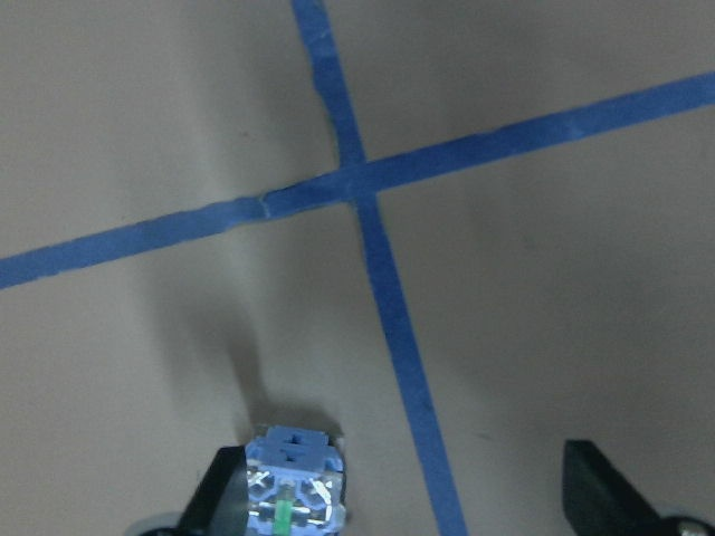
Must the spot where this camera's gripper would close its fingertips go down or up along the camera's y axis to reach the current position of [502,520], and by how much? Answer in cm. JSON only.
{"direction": "down", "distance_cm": 3.3}

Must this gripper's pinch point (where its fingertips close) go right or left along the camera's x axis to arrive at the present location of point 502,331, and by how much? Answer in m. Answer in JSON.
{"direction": "right", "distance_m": 0.036}

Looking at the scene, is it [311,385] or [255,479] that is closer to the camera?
[255,479]

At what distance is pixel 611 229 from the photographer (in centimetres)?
17.2

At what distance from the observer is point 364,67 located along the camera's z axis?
6.50 inches

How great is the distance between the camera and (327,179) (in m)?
0.17

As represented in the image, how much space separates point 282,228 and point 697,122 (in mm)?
139

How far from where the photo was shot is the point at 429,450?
0.600 feet

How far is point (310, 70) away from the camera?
0.544ft

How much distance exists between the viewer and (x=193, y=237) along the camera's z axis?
174 mm

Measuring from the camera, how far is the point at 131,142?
0.556 ft

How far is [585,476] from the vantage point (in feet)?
0.43

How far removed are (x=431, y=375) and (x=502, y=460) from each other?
0.04 meters

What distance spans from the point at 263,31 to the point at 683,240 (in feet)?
0.50

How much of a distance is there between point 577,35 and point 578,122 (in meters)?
0.03

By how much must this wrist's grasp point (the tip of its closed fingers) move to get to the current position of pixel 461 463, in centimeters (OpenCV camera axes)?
(2.3, 1.1, 2.3)

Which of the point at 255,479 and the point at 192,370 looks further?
the point at 192,370

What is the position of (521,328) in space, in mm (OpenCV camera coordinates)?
(55, 20, 176)

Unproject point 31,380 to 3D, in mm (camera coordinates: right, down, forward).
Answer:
(-116, 39, 182)

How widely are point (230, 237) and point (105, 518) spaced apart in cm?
11.5

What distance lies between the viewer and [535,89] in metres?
0.17

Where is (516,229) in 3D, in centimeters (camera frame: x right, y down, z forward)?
(5.2, -1.3, 17.2)

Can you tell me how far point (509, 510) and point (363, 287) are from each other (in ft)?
0.32

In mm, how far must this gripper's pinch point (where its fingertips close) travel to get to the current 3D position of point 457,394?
32
